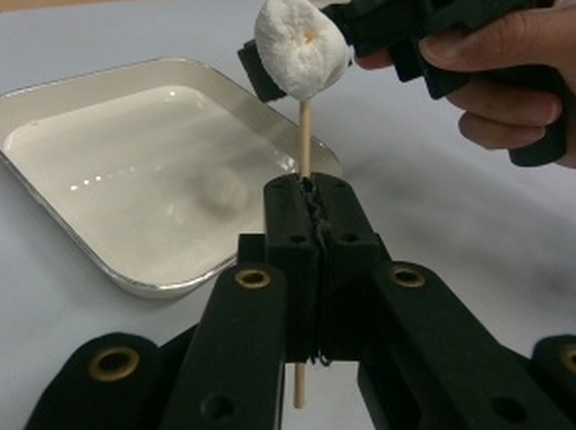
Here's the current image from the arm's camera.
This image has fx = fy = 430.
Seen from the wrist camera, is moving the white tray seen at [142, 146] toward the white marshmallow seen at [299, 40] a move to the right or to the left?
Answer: right
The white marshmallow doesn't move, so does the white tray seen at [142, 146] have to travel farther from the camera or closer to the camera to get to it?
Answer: closer
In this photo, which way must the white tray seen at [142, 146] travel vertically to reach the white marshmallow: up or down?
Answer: up
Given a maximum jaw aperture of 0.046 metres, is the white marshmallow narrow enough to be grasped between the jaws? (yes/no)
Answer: Yes
